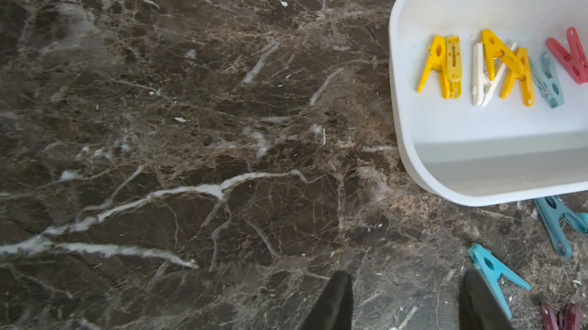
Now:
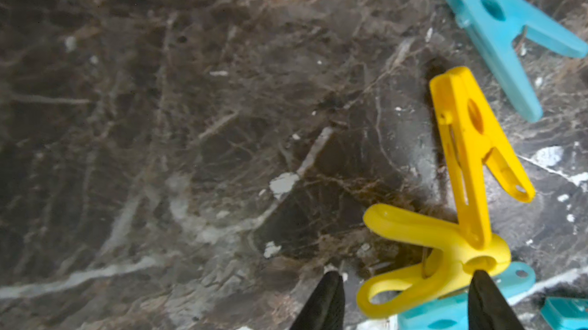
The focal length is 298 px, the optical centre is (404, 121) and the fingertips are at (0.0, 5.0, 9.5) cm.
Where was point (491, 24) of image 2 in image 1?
[488, 271]
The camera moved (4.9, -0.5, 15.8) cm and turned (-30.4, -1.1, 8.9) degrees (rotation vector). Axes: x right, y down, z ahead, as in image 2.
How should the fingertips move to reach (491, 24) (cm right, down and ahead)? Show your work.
Match in image 1: (488, 271)
Lens distortion: small, but non-square pixels can throw off triangulation
Depth by eye ≈ 9.3 cm
Right of the camera ≈ 2.7 cm
Down from the camera ≈ -2.8 cm
From the fingertips = (right, down, depth) − fingertips = (2.7, -2.8, 9.3) − (0.0, 5.0, 9.5) = (2.7, -7.8, -0.2) cm
Would the fingertips close on that exact spot? no
